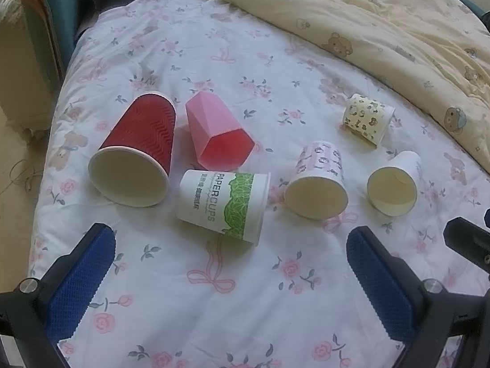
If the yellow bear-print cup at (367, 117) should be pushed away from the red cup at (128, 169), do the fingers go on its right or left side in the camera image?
Left
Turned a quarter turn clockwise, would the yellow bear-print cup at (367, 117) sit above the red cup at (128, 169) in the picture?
No
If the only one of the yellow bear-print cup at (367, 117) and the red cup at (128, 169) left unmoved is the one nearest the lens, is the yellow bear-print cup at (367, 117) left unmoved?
No
